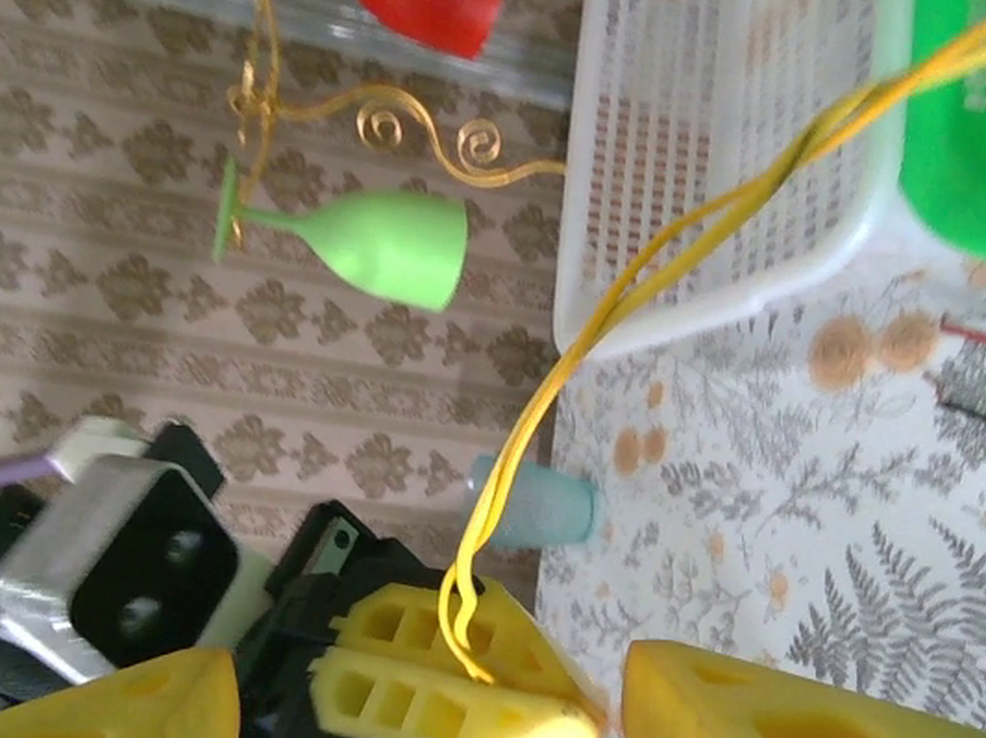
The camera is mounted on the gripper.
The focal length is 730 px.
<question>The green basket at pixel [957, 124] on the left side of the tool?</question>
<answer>no</answer>
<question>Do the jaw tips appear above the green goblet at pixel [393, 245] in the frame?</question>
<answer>no</answer>
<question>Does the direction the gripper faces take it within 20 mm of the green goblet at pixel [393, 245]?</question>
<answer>no</answer>
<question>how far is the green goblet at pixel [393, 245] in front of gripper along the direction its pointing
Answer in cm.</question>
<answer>43.0 cm</answer>
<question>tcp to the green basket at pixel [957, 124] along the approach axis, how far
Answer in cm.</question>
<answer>17.6 cm</answer>
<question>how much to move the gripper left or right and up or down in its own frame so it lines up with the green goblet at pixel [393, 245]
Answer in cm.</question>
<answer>left: 1.8 cm, then down: 4.1 cm</answer>
